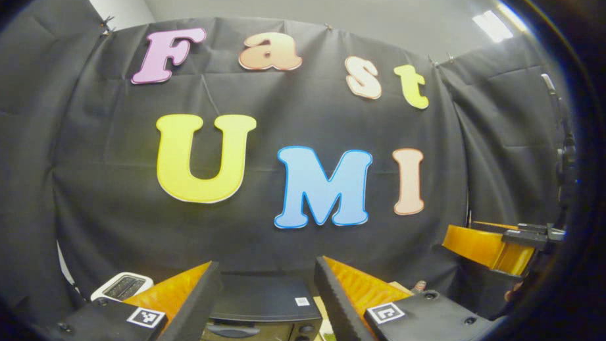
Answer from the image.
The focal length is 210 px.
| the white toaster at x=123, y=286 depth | 31 cm |
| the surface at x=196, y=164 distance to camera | 63 cm |
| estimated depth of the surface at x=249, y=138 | 68 cm |
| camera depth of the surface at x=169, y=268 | 58 cm |
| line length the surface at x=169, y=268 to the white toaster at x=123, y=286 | 28 cm |
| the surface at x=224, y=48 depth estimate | 68 cm |
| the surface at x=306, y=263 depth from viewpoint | 73 cm |
